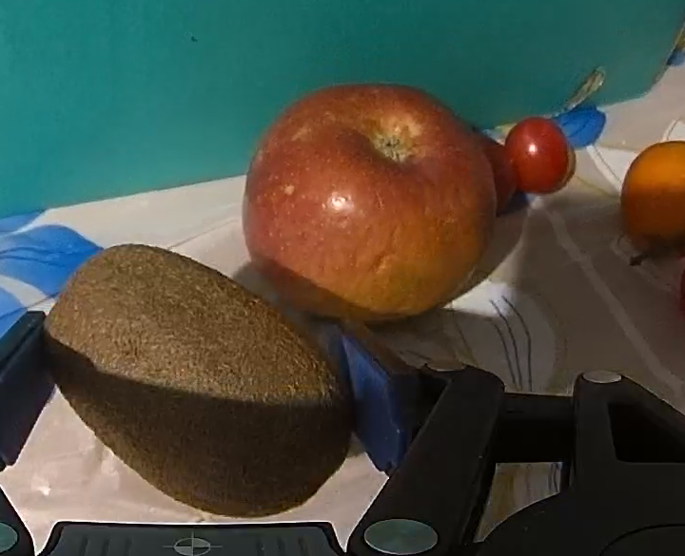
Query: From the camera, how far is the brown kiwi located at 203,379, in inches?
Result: Approx. 4.7 inches
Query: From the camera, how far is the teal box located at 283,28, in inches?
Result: Approx. 7.1 inches
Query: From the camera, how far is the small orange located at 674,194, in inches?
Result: Approx. 8.6 inches
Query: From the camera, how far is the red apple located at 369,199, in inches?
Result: Approx. 6.5 inches
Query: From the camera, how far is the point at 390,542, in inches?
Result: Approx. 2.8 inches
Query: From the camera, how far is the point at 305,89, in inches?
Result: Approx. 8.0 inches
